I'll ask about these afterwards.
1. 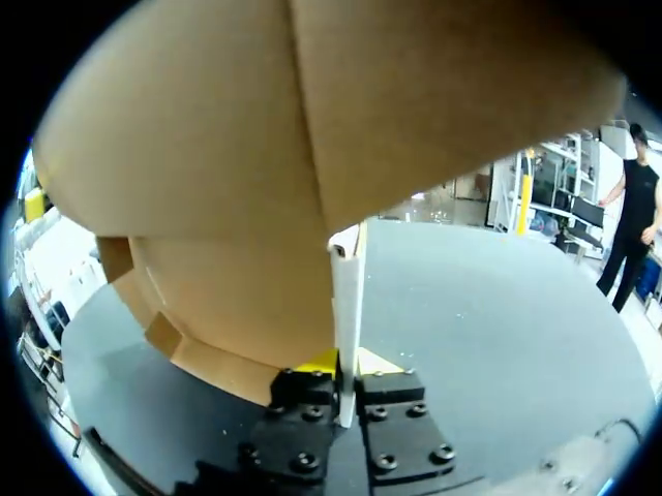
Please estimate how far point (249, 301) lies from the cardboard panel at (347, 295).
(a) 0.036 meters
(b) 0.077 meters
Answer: b
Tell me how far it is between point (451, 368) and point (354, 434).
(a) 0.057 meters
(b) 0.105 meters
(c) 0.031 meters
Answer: b
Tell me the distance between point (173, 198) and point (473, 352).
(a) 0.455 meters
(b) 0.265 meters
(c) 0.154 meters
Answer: b
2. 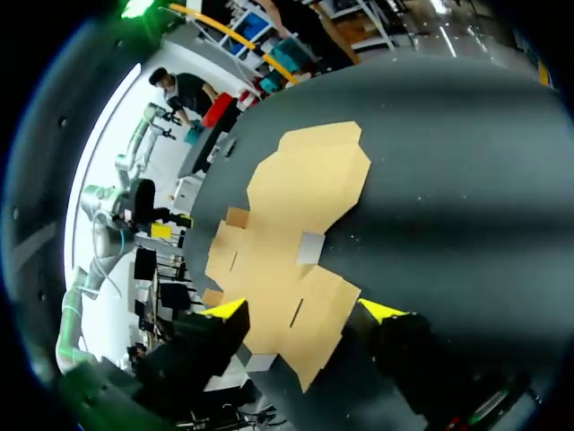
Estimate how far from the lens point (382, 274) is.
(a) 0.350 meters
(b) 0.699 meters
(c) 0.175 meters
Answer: c
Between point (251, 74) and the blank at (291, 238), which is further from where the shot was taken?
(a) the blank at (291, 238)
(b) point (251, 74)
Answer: b
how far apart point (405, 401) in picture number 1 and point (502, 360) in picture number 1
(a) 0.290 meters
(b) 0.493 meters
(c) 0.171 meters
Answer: c
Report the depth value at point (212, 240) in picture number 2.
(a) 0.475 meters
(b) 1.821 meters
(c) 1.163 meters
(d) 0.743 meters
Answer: a
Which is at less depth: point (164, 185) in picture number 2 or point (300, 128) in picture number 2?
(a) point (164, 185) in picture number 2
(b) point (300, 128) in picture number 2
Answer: b
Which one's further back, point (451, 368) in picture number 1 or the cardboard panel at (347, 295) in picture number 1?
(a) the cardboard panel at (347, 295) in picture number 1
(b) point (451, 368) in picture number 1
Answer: b
